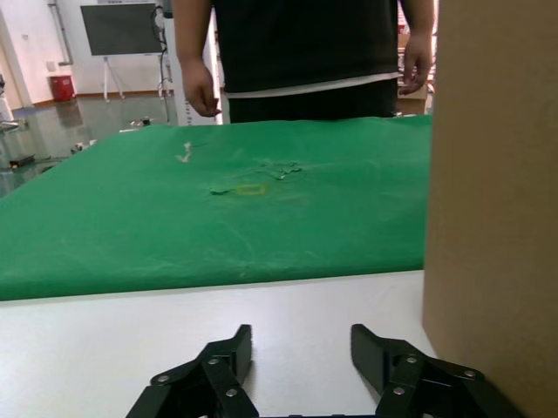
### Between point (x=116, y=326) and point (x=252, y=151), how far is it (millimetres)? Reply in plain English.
Looks like 357mm.

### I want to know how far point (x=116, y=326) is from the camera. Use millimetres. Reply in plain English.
About 214mm from the camera.

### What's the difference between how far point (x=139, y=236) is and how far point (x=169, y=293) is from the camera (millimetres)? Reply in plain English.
The gap is 59mm.

